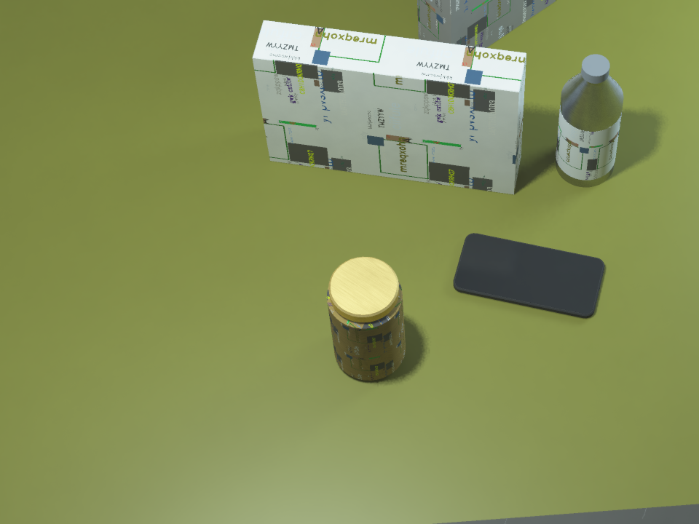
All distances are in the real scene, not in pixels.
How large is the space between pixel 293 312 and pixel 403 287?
5.01 inches

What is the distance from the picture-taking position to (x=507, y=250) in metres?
1.861

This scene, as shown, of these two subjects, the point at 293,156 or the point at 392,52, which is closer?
the point at 392,52

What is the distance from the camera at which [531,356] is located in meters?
1.799

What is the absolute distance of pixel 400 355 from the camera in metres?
1.781

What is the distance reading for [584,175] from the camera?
188.8 centimetres

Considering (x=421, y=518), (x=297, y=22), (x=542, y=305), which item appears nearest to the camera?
(x=421, y=518)

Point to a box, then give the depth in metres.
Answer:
[391, 105], 1.809 metres

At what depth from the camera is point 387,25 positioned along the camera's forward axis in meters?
2.051

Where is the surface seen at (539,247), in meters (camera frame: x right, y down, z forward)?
(0.216, -0.017, 1.861)

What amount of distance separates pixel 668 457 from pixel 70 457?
637mm

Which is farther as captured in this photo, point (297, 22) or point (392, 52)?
point (297, 22)

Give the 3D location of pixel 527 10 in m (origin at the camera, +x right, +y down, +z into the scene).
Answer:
(0.220, -0.310, 2.025)

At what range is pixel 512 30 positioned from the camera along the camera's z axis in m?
2.034

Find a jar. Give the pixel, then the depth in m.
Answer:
(366,318), 1.677 m

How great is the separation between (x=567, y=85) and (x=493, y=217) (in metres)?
0.181

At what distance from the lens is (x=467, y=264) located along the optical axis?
1.855 metres

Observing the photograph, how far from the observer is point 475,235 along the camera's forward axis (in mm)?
1874

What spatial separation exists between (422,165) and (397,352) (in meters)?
0.249
